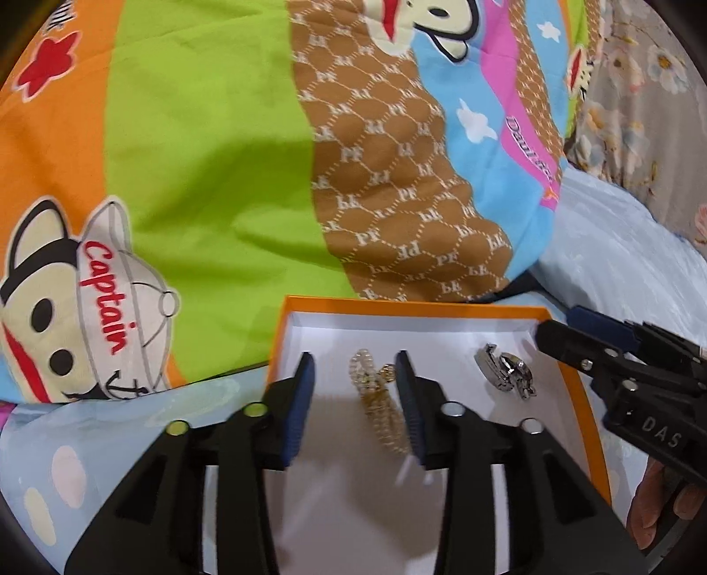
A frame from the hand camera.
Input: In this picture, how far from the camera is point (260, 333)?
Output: 0.188 metres.
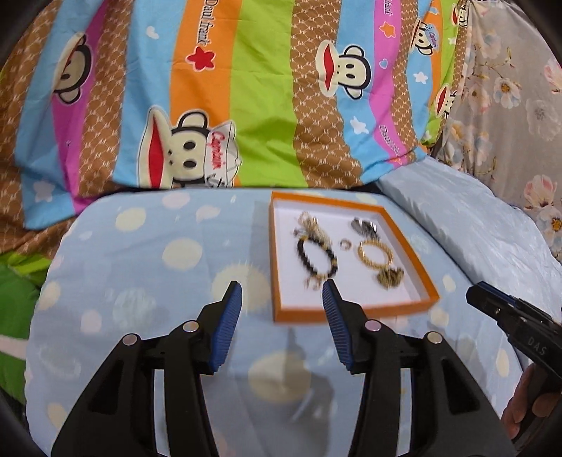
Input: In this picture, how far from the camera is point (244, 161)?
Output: 0.443 metres.
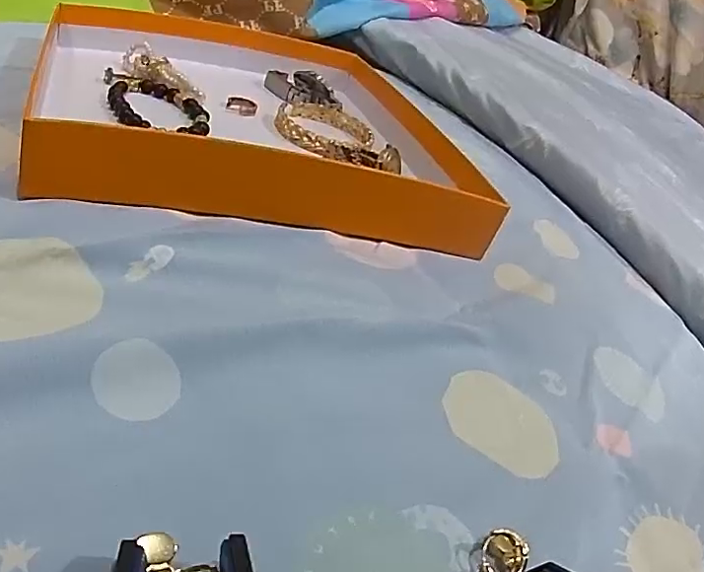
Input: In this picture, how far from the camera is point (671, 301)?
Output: 0.372 metres.
